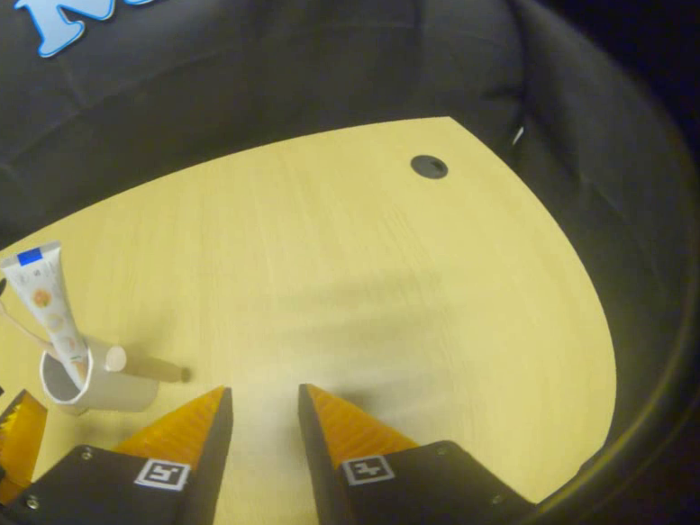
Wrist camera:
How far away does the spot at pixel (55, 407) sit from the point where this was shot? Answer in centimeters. 18.6cm.
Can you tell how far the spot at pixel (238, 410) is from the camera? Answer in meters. 0.234m.
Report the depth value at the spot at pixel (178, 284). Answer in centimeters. 31.8cm.
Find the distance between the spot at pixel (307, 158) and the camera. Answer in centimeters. 44.3cm.
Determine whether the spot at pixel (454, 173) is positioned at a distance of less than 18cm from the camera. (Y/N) N.
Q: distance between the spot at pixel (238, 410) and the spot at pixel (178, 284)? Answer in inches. 7.5in.
